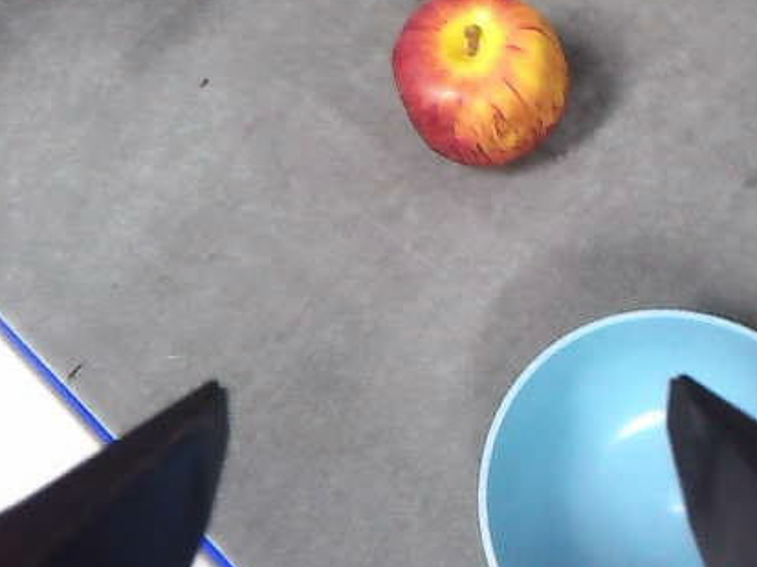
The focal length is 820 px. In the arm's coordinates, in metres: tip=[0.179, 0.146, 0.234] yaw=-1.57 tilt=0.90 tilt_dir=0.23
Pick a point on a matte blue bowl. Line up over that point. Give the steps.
Matte blue bowl: at (592, 558)
Where the gripper would land: (597, 550)
Error right in the picture ≈ -0.002 m
Error up in the picture ≈ -0.003 m
Picture right, in the arm's axes = (cos(yaw), sin(yaw)) = (cos(-1.57), sin(-1.57)) = (0.001, -1.000)
Picture up, in the arm's axes = (-sin(yaw), cos(yaw)) = (1.000, 0.001)
Move = error right × picture right + error up × picture up = -0.002 × (0.001, -1.000) + (-0.003) × (1.000, 0.001) = (-0.003, 0.002) m
Target = tip + move = (0.179, 0.146) + (-0.003, 0.002) = (0.176, 0.148) m
Distance to move = √((-0.003)² + 0.002²) = 0.004 m
Lined up already (within 0.02 m)? 0.004 < 0.02, so yes
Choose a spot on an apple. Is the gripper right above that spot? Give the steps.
Apple: at (479, 63)
Where the gripper would land: (597, 550)
Error right in the picture ≈ -0.027 m
Error up in the picture ≈ 0.176 m
Picture right, in the arm's axes = (cos(yaw), sin(yaw)) = (cos(-1.57), sin(-1.57)) = (0.001, -1.000)
Picture up, in the arm's axes = (-sin(yaw), cos(yaw)) = (1.000, 0.001)
Move = error right × picture right + error up × picture up = -0.027 × (0.001, -1.000) + 0.176 × (1.000, 0.001) = (0.176, 0.027) m
Target = tip + move = (0.179, 0.146) + (0.176, 0.027) = (0.355, 0.173) m
Distance to move = √(0.176² + 0.027²) = 0.178 m
Lined up (within 0.02 m)? 0.178 ≥ 0.02, so no
